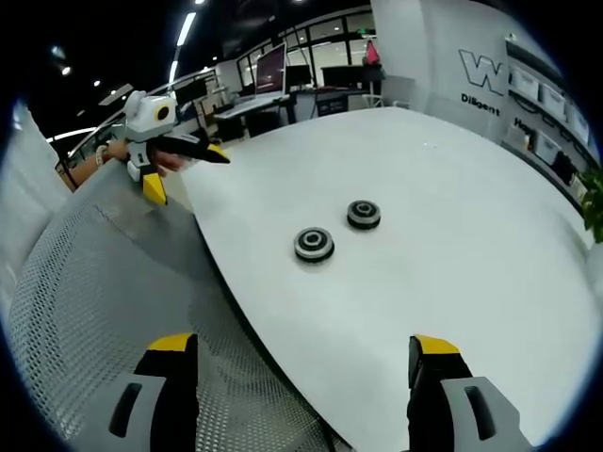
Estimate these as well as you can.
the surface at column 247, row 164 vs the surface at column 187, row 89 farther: surface at column 187, row 89
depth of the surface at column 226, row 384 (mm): 122
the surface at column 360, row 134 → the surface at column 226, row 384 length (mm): 613
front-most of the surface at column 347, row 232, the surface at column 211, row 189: surface at column 347, row 232
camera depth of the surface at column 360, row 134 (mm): 502
